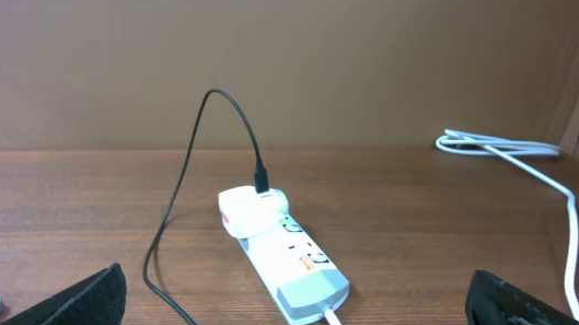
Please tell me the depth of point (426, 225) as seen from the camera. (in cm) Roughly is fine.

Approx. 44 centimetres.

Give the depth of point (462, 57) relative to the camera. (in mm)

Approx. 601 millimetres.

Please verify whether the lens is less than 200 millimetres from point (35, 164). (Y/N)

N.

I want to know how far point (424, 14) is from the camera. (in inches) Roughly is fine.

Approx. 22 inches.

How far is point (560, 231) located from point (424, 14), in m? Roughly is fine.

Approx. 0.37 metres.

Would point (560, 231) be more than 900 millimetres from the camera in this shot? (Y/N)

N.

